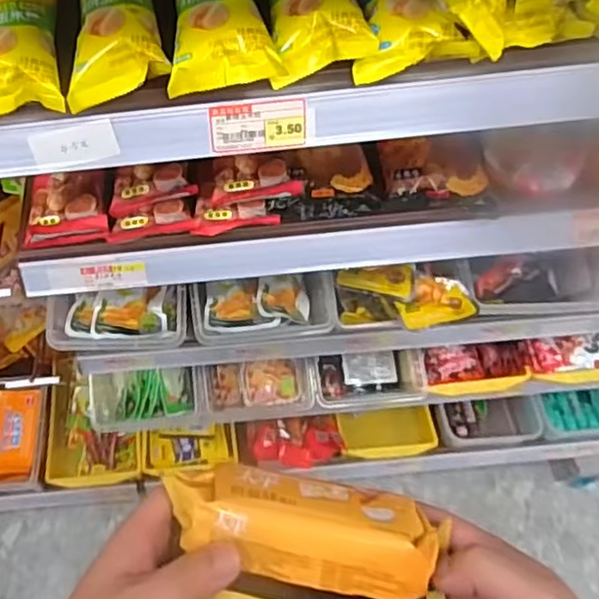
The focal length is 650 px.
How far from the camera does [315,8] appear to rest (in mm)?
423

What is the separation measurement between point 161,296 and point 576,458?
1.014 meters

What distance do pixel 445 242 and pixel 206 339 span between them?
11.22 inches

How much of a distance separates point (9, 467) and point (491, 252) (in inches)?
37.78

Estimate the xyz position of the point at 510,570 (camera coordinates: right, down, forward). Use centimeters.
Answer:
(9.6, 12.2, 37.1)

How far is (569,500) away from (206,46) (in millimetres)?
1368

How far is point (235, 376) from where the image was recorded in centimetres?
105.1

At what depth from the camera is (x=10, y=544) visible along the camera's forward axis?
56.54 inches

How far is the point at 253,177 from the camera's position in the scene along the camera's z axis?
1.905ft

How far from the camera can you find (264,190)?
0.581 metres

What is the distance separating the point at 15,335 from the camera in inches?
38.75

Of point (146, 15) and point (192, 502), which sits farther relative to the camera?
point (146, 15)

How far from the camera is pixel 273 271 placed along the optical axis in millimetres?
692

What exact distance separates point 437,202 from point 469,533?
1.030 feet

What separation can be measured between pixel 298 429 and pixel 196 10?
2.960 feet

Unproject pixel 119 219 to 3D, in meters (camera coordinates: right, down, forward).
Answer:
(-0.171, -0.078, 0.590)

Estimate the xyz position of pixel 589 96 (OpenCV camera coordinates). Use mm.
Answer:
(211, -156, 496)

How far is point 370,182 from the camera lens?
616mm

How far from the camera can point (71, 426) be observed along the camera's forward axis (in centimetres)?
131.4
